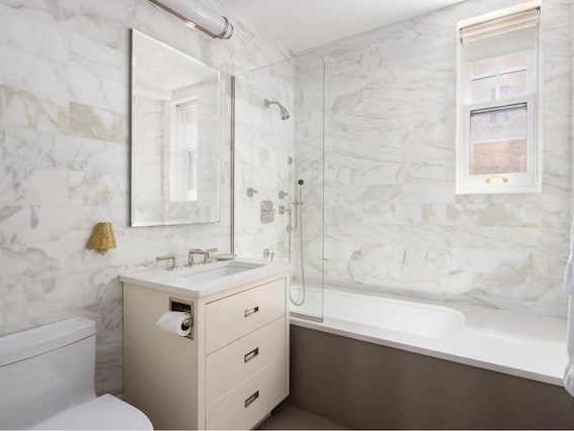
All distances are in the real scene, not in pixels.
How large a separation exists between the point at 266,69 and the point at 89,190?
1526 millimetres

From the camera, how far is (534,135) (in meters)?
2.10

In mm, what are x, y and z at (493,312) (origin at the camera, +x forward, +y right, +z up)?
(2124, 1441, -674)

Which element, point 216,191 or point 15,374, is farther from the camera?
point 216,191

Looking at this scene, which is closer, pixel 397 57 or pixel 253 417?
pixel 253 417

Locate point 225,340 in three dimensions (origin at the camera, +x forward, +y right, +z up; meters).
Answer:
(1.49, -0.29, -0.59)

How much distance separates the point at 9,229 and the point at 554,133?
300 centimetres

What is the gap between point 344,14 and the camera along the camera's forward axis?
2.45 metres

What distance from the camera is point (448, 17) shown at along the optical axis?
7.68 feet

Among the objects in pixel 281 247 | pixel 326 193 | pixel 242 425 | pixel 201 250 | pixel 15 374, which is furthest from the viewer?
pixel 326 193

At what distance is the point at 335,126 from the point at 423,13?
1.09m

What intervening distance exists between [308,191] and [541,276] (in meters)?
1.67

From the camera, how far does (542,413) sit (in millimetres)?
1276

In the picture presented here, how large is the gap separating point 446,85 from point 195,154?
1.94m

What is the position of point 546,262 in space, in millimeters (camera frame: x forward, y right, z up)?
(2027, 1736, -317)

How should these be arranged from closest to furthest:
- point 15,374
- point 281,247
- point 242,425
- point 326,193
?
point 15,374 < point 242,425 < point 281,247 < point 326,193

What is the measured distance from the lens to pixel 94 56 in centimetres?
153

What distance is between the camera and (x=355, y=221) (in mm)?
2770

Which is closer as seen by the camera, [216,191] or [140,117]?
[140,117]

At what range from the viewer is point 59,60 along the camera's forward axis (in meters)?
1.41

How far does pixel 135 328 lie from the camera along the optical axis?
1575mm

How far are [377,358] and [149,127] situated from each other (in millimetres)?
1774

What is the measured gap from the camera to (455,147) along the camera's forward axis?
91.3 inches
